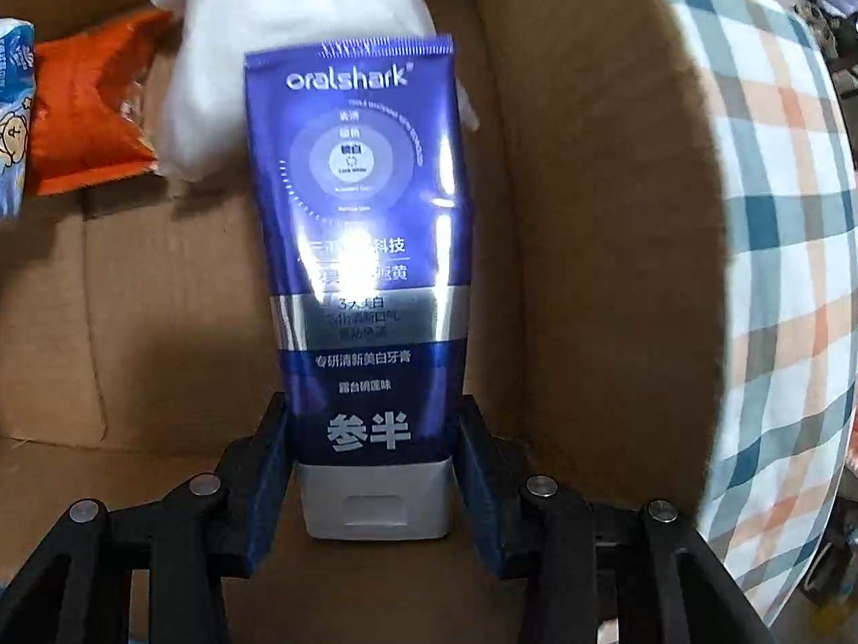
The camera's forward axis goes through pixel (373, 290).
Along the camera axes (x right, y down, z forward), how far is the blue toothpaste tube from the camera in each direction? Give signed values in centimetres.
-0.3, -1.2, 9.3
How many centimetres is the orange packet from the camera along each axis? The axes are x right, y down, z forward; give signed x, y, z.
-11.6, -7.9, 13.1
